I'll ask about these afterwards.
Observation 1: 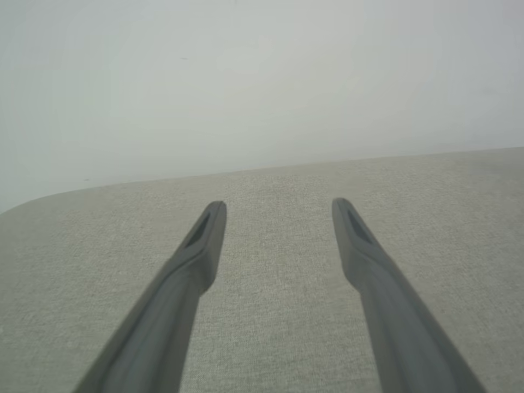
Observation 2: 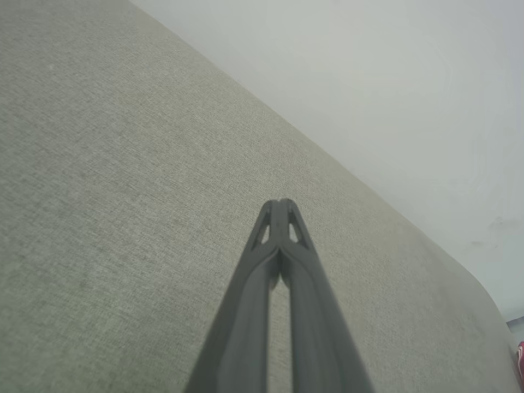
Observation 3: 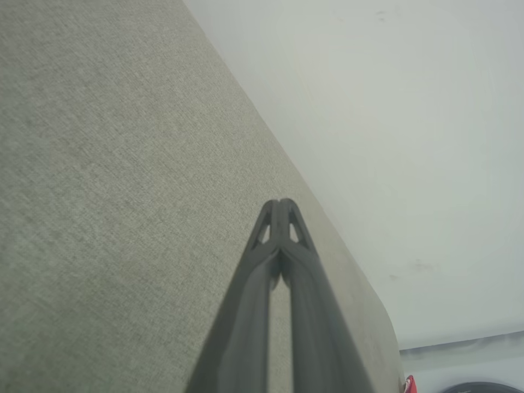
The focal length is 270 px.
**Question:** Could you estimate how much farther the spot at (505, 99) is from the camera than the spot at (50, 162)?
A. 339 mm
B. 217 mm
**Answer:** A. 339 mm

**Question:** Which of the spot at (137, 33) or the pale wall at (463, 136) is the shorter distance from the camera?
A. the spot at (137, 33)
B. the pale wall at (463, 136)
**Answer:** A. the spot at (137, 33)

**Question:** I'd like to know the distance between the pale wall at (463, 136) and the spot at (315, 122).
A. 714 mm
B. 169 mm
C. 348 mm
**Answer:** C. 348 mm

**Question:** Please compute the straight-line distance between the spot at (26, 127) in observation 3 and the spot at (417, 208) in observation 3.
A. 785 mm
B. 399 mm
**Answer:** A. 785 mm

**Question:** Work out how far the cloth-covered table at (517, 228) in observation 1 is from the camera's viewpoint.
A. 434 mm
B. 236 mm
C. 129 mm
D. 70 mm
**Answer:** B. 236 mm

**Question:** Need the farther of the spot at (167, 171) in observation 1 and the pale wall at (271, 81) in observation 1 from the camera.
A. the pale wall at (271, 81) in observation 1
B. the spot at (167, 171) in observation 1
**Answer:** B. the spot at (167, 171) in observation 1

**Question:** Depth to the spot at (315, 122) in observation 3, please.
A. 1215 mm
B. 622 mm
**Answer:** B. 622 mm

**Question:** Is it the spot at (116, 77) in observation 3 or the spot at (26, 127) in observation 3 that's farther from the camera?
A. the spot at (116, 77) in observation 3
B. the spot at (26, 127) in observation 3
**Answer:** A. the spot at (116, 77) in observation 3

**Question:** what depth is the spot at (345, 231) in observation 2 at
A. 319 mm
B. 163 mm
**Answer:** A. 319 mm

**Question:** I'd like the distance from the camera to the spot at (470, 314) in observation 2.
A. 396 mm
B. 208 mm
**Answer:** A. 396 mm

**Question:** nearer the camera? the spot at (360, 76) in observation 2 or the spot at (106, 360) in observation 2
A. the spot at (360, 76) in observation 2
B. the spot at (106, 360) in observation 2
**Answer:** B. the spot at (106, 360) in observation 2

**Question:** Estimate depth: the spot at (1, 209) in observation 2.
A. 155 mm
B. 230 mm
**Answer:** A. 155 mm

